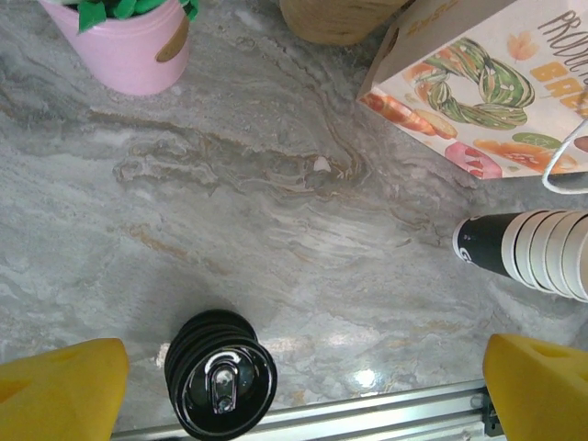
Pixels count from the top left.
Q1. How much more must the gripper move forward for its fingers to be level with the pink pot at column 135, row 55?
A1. That'd be 235mm.

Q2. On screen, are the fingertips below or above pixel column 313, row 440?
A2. In the camera image, the fingertips are above pixel column 313, row 440.

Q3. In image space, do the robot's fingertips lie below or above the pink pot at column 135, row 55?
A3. In the picture, the robot's fingertips are below the pink pot at column 135, row 55.

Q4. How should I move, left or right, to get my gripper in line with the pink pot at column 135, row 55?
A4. From what I can see, left.

